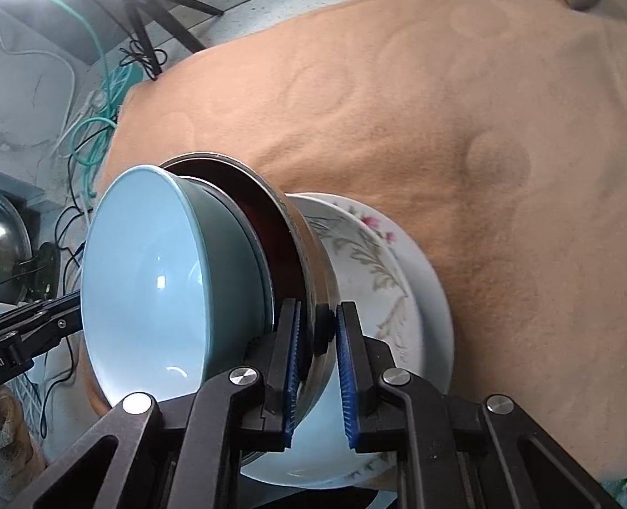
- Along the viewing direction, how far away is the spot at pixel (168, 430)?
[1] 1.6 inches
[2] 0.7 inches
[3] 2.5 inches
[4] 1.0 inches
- [3] 2.5 inches
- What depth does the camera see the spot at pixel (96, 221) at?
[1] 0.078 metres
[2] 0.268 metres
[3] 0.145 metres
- [3] 0.145 metres
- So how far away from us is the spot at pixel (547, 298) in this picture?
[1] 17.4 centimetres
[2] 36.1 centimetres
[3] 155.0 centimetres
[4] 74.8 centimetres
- [1] 17.4 centimetres
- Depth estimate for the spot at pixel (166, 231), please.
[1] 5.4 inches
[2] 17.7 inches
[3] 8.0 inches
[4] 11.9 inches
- [1] 5.4 inches
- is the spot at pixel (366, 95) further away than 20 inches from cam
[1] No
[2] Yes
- [1] No
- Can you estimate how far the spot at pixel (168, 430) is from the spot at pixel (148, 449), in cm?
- 0.7 centimetres.
